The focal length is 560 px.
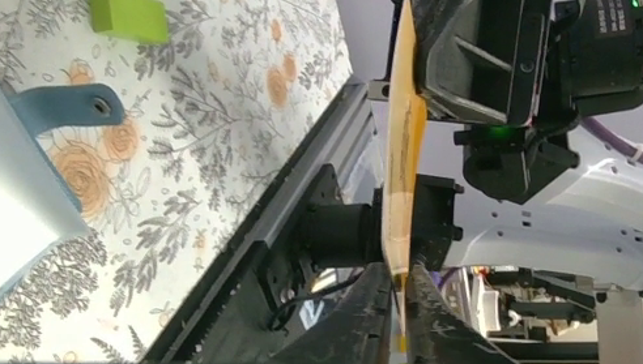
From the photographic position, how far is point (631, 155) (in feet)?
1.272

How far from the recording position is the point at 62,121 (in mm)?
281

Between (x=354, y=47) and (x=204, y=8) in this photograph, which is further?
(x=354, y=47)

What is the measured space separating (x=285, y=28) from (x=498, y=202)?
10.62 inches

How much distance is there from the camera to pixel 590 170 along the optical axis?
37.2 cm

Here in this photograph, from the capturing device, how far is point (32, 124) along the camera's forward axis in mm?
282

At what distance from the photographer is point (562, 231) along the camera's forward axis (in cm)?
47.1

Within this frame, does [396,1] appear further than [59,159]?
No

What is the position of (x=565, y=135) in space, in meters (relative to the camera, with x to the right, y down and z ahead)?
(0.167, -0.033, 0.368)

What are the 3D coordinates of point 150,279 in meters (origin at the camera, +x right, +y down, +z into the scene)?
(-0.102, 0.060, 0.359)

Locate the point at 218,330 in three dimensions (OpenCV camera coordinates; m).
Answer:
(-0.072, 0.108, 0.417)

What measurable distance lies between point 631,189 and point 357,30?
46.4 centimetres

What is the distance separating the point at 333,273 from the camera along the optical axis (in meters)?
0.612

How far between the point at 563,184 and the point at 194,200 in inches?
10.28

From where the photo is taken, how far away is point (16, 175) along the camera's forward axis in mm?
251

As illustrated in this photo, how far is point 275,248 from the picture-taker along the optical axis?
490 mm

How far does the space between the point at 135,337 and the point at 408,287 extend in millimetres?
264

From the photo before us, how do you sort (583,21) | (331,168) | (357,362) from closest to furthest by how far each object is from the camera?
(357,362)
(583,21)
(331,168)

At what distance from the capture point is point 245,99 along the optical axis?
19.11 inches

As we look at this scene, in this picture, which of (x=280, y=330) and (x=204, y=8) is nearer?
(x=204, y=8)

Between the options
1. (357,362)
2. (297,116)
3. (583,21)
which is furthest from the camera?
(297,116)

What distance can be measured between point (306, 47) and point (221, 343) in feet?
1.103

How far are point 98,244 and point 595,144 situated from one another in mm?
326
